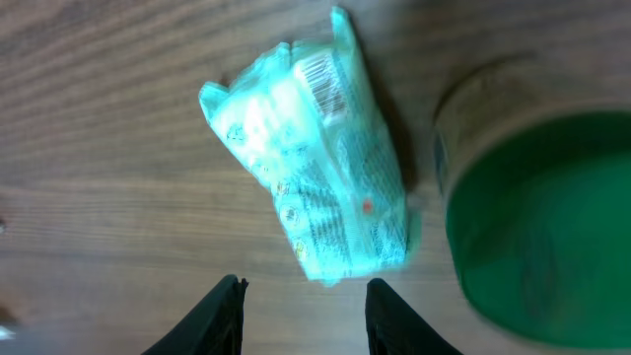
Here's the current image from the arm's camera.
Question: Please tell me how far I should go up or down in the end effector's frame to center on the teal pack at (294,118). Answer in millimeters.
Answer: It's 38 millimeters up.

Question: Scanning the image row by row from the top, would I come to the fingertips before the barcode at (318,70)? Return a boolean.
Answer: False.

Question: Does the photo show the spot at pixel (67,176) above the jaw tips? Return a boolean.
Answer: True.

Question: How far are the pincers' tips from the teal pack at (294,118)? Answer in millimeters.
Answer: About 69 millimeters.

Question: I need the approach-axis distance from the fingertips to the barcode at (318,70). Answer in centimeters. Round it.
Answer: Roughly 6 centimeters ahead of the tips.

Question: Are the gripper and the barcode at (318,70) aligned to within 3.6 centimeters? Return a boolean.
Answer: false

